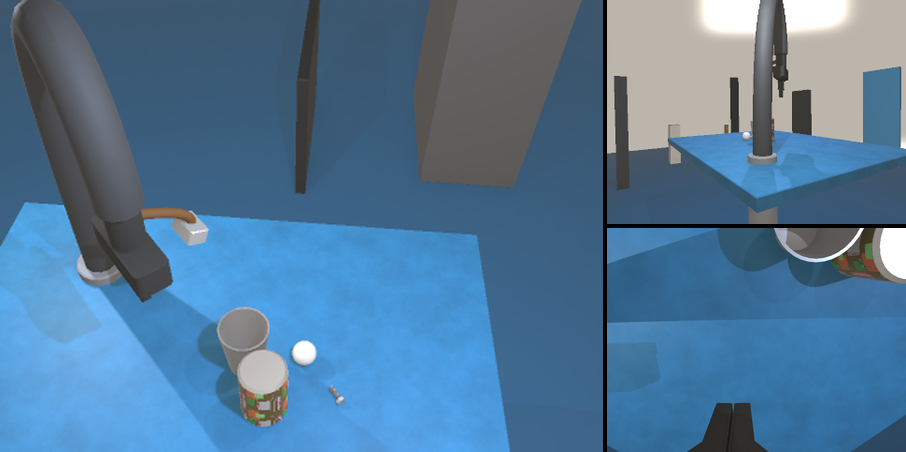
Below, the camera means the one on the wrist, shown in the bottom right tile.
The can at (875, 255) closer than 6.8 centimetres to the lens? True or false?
False

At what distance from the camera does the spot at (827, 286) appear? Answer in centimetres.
Estimated at 28.3 centimetres.

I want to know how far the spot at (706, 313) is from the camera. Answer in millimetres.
It's 296 millimetres away.

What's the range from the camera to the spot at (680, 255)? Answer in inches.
It's roughly 10.5 inches from the lens.

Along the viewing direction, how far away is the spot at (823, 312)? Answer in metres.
Roughly 0.297 metres.

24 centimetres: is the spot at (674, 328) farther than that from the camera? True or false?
True

